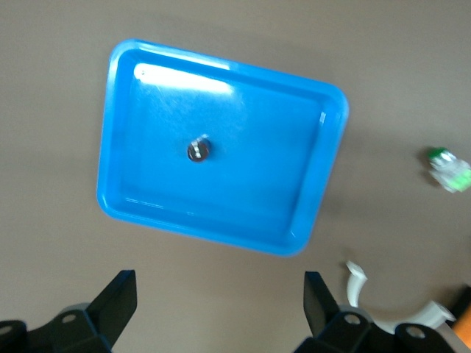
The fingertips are 29.3 cm off the table.
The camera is 43.5 cm above the table.
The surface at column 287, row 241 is 1.8 cm above the table.
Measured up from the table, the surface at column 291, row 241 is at 2.0 cm.
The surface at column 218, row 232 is 2.4 cm above the table.
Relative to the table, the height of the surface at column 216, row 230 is 2.1 cm.
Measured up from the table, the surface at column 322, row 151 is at 1.8 cm.
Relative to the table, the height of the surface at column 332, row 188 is 0.0 cm.
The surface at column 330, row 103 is 1.8 cm above the table.
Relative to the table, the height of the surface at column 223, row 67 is 3.0 cm.
